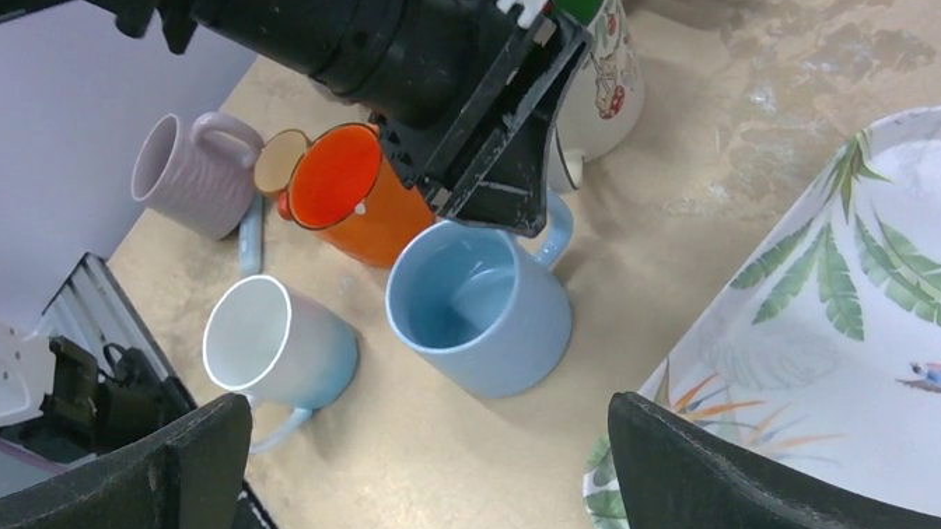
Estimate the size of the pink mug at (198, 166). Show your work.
Real span ≈ 12.1 cm
Edges: (145, 140), (253, 193)
Apparent span = sqrt((253 - 145)^2 + (193 - 140)^2) = 120 px
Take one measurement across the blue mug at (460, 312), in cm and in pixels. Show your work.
Real span ≈ 10.8 cm
Edges: (394, 330), (560, 285)
Apparent span = sqrt((560 - 394)^2 + (330 - 285)^2) = 172 px
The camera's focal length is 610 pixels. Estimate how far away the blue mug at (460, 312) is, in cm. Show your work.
Distance from the camera = focal length * real span / apparent span = 610 * 10.8 / 172 = 38.3 cm
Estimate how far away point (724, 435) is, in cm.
34.3
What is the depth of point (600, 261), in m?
0.418
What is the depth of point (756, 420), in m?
0.337
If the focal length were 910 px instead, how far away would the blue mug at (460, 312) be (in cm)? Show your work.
Distance from the camera = focal length * real span / apparent span = 910 * 10.8 / 172 = 57.1 cm
